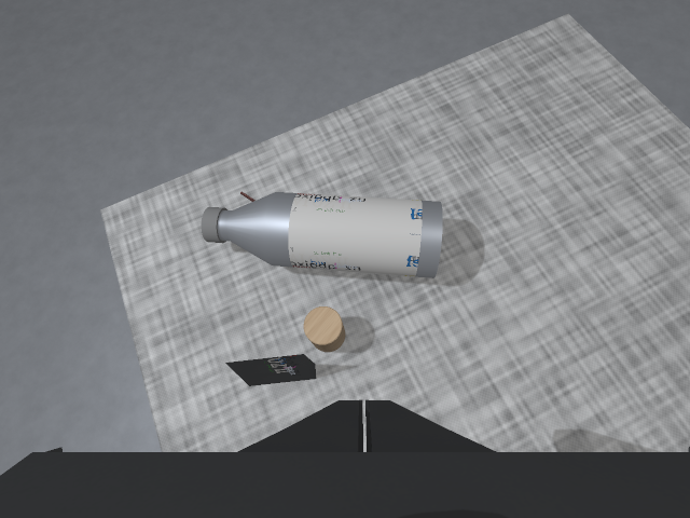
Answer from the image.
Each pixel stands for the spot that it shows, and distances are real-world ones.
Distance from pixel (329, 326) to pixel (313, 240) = 6.5 cm
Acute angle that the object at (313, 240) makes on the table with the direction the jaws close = 6 degrees
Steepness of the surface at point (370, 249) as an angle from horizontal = 46 degrees
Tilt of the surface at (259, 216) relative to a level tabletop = 26 degrees
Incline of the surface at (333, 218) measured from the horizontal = 4 degrees
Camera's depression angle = 68 degrees
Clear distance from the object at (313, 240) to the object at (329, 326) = 3.3 cm
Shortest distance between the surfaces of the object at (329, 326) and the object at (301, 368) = 1.1 cm
